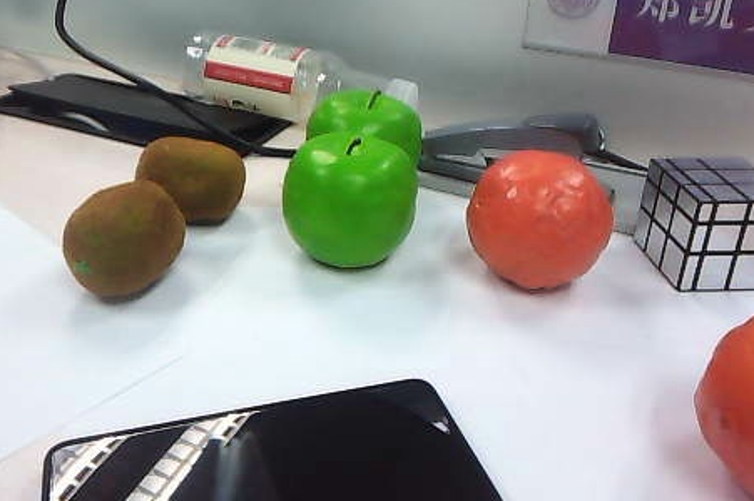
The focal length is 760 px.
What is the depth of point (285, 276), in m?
0.443
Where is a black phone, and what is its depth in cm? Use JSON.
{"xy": [275, 480], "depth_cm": 29.4}
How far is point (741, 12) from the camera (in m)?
0.506
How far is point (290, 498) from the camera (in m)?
0.287
